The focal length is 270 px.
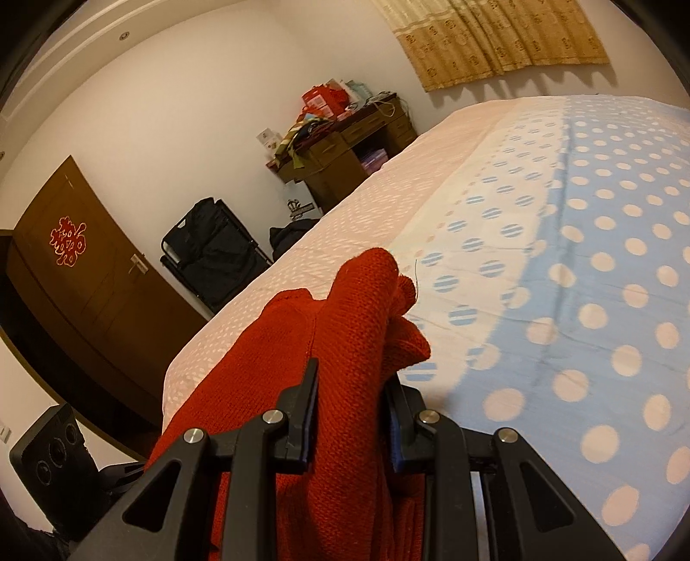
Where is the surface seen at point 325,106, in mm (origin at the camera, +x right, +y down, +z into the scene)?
(-185, -1588, 1772)

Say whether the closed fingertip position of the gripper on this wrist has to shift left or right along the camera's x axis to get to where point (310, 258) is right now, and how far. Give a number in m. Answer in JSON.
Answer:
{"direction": "left", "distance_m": 0.076}

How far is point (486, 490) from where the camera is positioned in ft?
0.186

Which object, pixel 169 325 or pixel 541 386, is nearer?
pixel 541 386

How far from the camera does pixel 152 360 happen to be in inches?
57.68

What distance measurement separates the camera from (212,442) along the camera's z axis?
0.069 meters

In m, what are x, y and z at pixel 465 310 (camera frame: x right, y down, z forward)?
(0.116, 0.012, 0.245)

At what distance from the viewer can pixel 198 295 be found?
1632 millimetres

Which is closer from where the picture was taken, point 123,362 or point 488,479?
point 488,479

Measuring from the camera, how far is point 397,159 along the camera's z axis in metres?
0.733

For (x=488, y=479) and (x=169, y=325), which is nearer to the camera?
(x=488, y=479)

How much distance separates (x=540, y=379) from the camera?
0.512 feet

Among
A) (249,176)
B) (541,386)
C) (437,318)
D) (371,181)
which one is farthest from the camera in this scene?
(249,176)

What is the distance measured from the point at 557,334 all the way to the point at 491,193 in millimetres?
273

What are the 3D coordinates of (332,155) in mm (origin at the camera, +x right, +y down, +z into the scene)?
(-98, -933, 1555)

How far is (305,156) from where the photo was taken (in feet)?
4.936

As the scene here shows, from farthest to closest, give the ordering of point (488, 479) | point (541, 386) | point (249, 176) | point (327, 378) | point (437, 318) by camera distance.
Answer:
point (249, 176)
point (437, 318)
point (541, 386)
point (327, 378)
point (488, 479)

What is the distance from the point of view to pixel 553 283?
0.655ft

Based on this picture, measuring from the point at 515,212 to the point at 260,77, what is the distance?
242.2 centimetres

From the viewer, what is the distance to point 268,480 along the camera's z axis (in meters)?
0.056

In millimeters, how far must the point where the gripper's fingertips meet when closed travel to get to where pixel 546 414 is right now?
147

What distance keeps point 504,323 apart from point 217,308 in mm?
1805

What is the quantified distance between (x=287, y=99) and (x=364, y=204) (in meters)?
2.024

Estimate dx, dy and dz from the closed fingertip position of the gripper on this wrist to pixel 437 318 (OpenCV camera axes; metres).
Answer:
(0.090, -0.017, 0.131)

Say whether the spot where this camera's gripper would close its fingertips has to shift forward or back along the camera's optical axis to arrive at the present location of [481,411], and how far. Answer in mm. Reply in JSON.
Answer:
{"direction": "forward", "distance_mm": 40}

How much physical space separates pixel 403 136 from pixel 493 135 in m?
1.651

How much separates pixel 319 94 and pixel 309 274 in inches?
80.39
